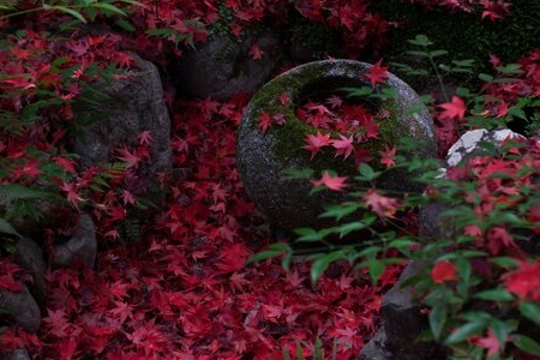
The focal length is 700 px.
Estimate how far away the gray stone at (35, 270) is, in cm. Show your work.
Edges: (16, 240), (44, 300)
Physical size ≈ 32.3 cm
Size in pixels = √((44 - 16)² + (300 - 240)²) = 66 px
Distance from the camera = focal length × physical size / size in pixels = 700 × 32.3 / 66 = 342.6 cm
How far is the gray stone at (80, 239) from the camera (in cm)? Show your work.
Edges: (85, 213), (85, 266)
Physical size ≈ 27.7 cm
Size in pixels = 266 - 213 = 53 px
Distance from the camera = focal length × physical size / size in pixels = 700 × 27.7 / 53 = 365.8 cm
